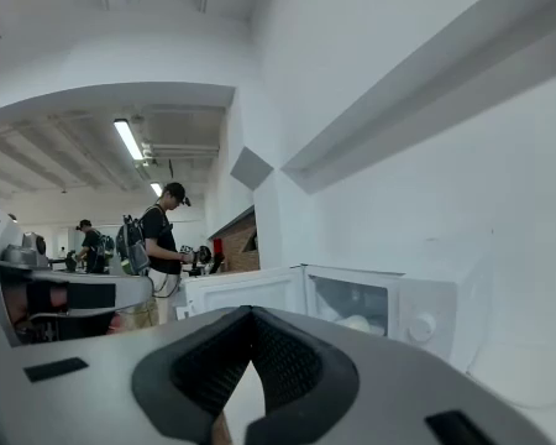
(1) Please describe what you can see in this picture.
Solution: A gripper with black textured fingers faces an open white microwave against a white wall, while people wearing backpacks stand in a bright room to the left.
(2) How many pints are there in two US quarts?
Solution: Four pints
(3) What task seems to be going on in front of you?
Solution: An item seems to be getting put into or taken out of a white microwave with its door open.
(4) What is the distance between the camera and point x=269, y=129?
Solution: 39.9 in
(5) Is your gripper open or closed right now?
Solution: It looks nearly closed
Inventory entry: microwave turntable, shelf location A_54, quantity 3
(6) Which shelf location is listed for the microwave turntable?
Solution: A_54
